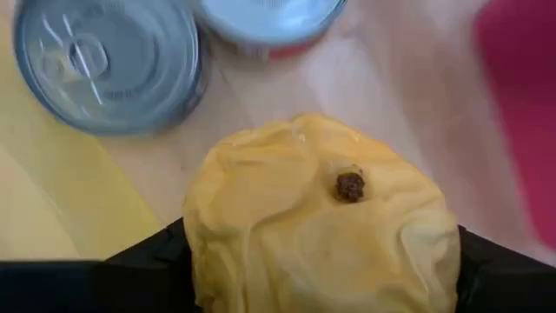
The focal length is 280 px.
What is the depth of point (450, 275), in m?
0.064
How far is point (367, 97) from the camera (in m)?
0.170
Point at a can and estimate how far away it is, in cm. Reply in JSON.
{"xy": [109, 52], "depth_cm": 13.5}
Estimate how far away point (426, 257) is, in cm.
6.0
